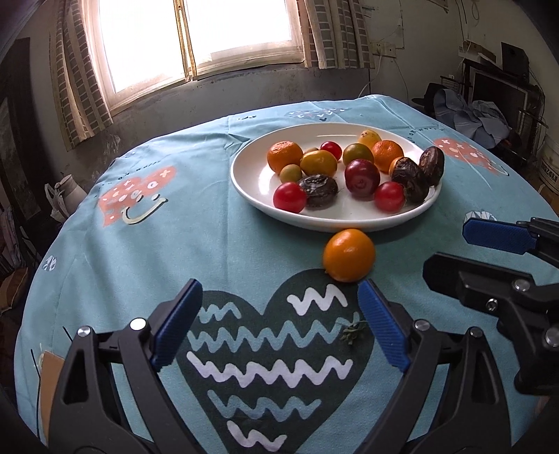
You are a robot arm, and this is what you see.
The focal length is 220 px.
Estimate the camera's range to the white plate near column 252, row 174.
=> 26.5 centimeters
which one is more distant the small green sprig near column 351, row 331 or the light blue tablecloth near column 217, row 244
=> the light blue tablecloth
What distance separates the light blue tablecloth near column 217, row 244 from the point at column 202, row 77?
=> 95.5 centimeters
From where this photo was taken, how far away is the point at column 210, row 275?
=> 17.7 centimeters
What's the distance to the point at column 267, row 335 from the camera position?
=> 13.4 centimeters
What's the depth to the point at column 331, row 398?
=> 9.4 centimeters
